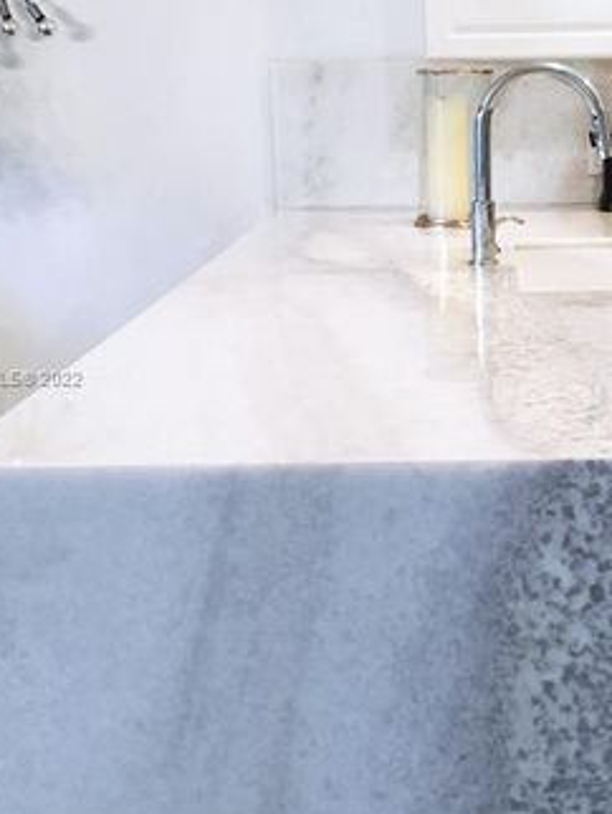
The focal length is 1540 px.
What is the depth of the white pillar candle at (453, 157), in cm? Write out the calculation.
Endpoints: (454, 65), (435, 226)
True size ≈ 37.6 cm
Size in pixels = √((454 − 435)² + (226 − 65)²) = 162 px
Depth = focal length × true size / size in pixels = 1540 × 37.6 / 162 = 357.4 cm
